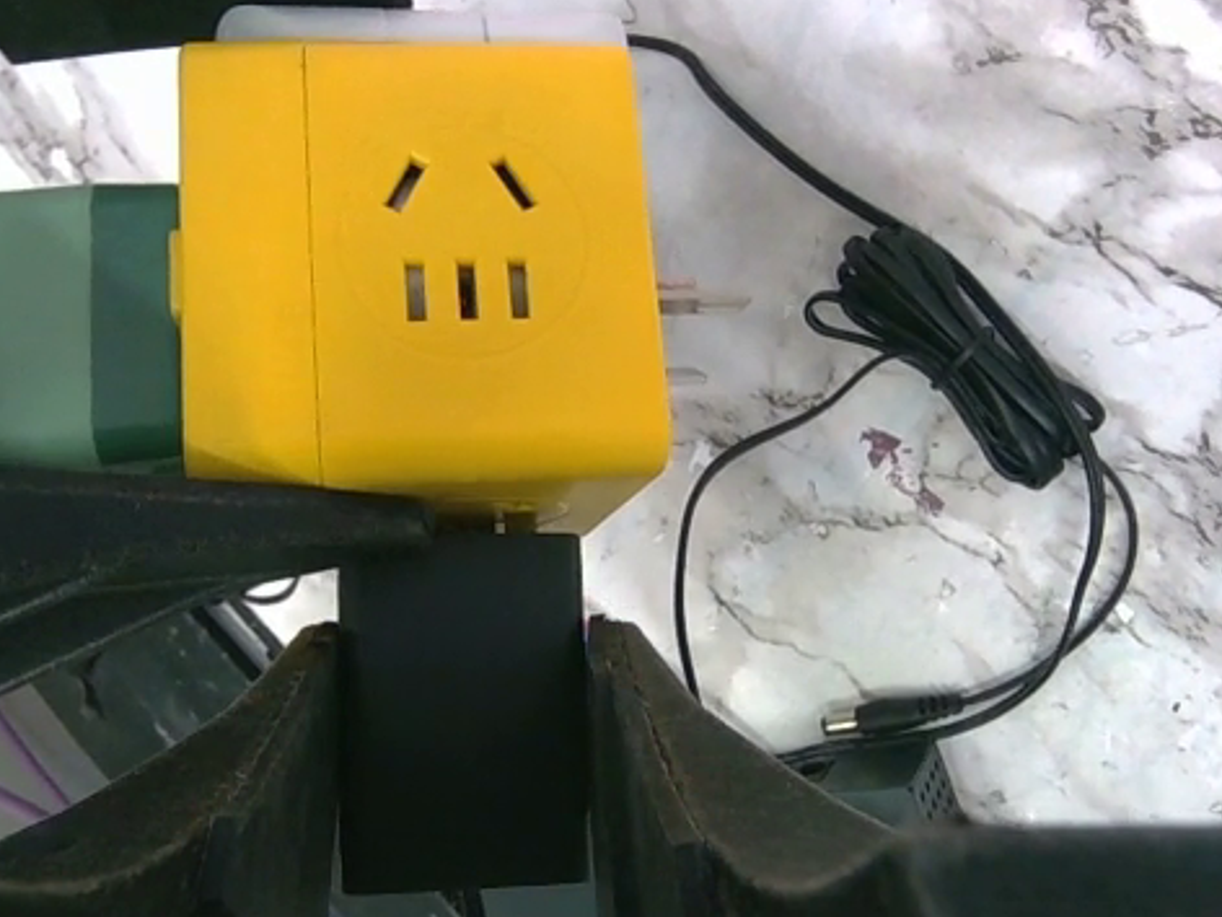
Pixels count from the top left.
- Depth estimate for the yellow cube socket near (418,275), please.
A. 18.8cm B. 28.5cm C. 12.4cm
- C
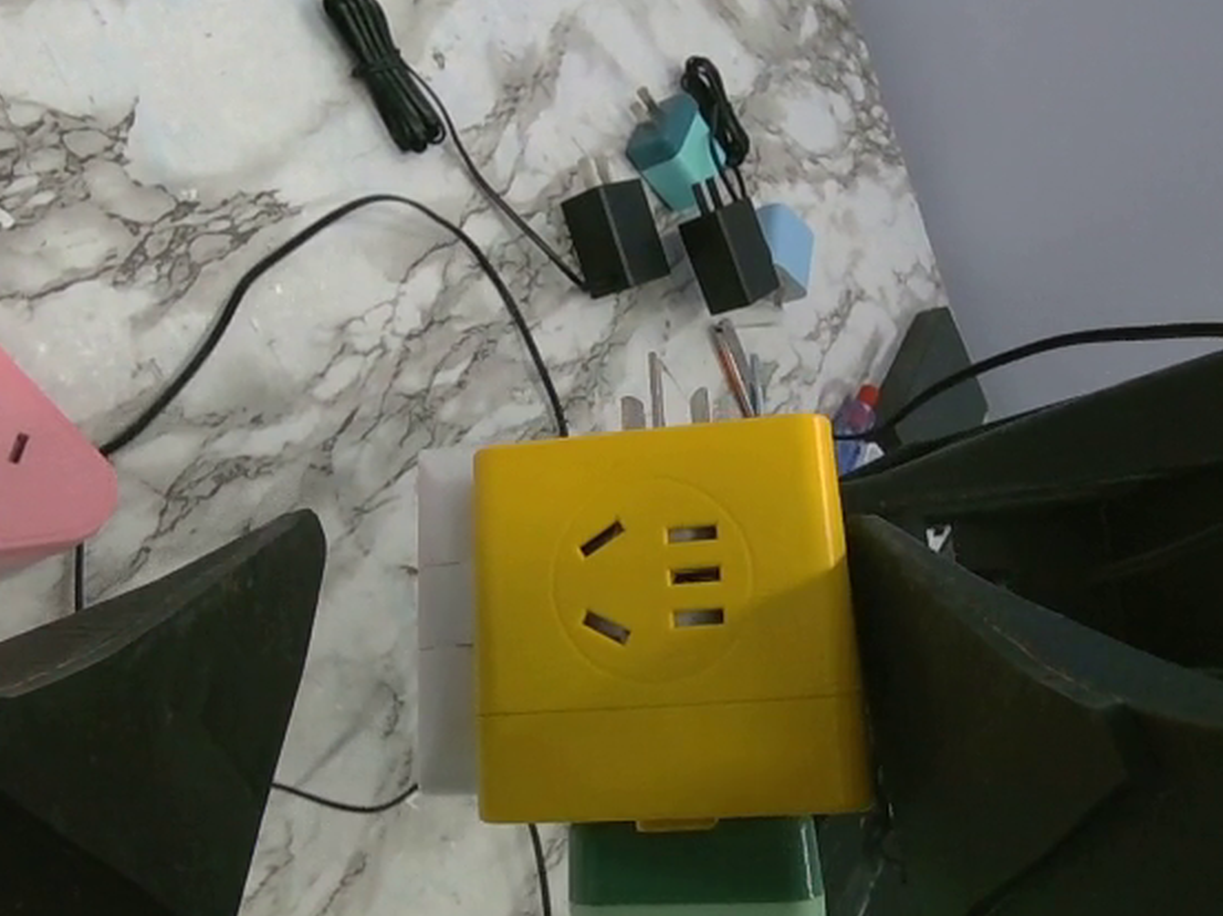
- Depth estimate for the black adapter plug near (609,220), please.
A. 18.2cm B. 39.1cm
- B
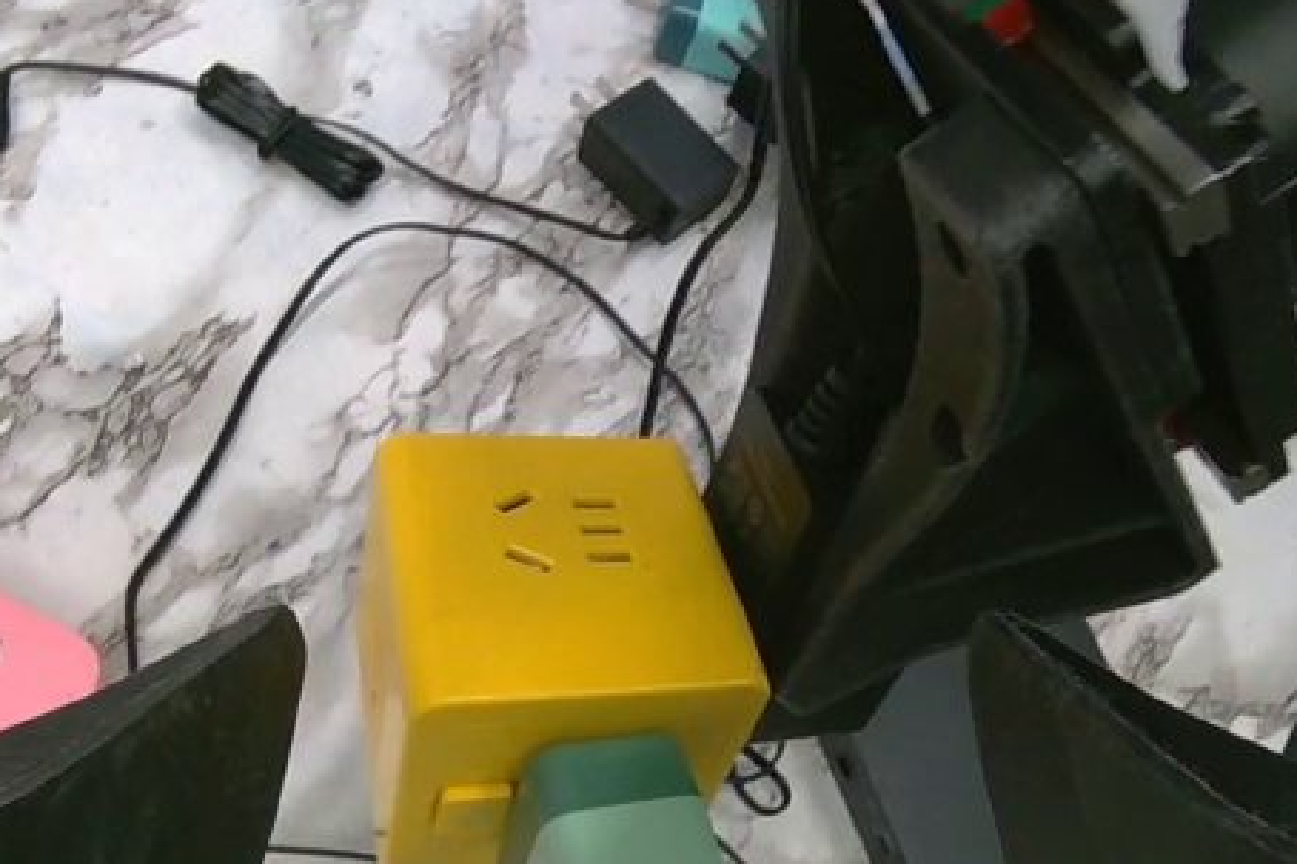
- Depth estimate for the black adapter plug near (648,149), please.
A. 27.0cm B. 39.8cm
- B
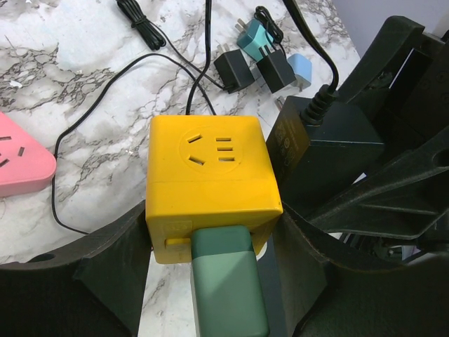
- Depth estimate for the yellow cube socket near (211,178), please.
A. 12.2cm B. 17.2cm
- A
